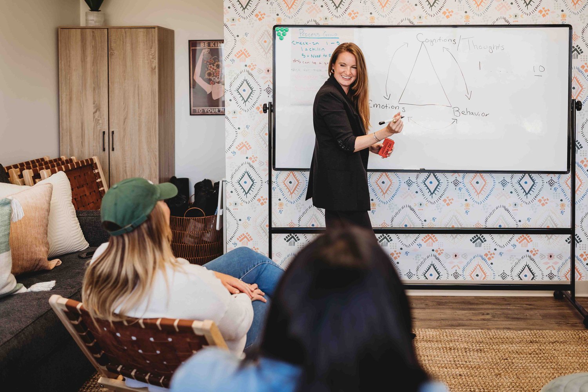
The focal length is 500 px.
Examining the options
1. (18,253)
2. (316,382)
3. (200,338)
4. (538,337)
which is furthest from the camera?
(538,337)

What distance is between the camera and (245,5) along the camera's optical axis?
296 cm

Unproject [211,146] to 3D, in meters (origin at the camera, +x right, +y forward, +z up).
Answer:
(-0.71, 4.34, 0.43)

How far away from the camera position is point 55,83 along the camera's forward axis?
3.94 m

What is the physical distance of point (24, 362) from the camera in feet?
5.17

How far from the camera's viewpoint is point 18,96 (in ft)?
11.4

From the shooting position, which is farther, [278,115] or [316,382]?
[278,115]

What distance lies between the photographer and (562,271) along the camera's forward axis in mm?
3139

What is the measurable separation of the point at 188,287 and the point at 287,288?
1.86ft

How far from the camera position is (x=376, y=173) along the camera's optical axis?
10.0 feet

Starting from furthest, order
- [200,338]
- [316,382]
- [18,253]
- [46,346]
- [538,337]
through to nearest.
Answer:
[538,337]
[18,253]
[46,346]
[200,338]
[316,382]

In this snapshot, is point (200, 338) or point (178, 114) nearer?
point (200, 338)

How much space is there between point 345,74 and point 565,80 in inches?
53.7

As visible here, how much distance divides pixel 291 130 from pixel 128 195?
181cm

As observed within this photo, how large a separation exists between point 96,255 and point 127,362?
11.1 inches

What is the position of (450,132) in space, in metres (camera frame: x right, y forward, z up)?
(0.89, 2.87, 0.36)

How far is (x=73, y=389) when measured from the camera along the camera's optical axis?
1.92 meters

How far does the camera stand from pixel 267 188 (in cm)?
310

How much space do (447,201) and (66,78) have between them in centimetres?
300

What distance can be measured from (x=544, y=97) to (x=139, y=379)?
260cm

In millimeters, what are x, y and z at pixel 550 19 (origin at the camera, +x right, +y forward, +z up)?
(1489, 2920, 1025)

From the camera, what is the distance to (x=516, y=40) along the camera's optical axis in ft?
9.23

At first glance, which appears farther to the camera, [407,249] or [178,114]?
[178,114]
